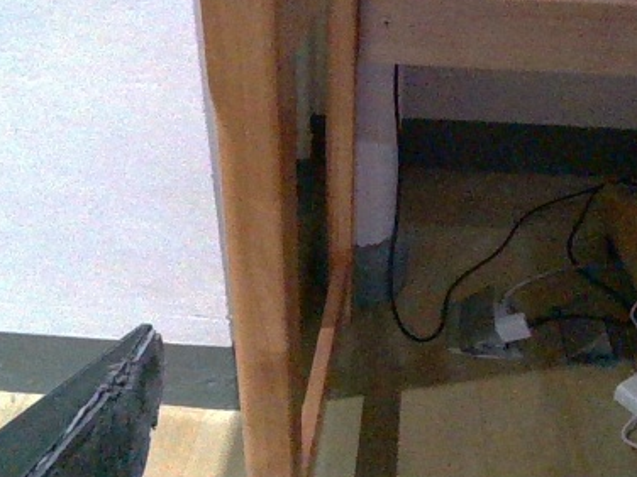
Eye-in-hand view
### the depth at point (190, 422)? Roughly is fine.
approximately 953mm

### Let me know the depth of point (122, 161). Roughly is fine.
approximately 709mm

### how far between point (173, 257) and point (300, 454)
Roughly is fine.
approximately 310mm

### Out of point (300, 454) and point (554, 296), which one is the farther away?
point (554, 296)

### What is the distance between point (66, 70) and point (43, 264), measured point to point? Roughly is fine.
approximately 249mm

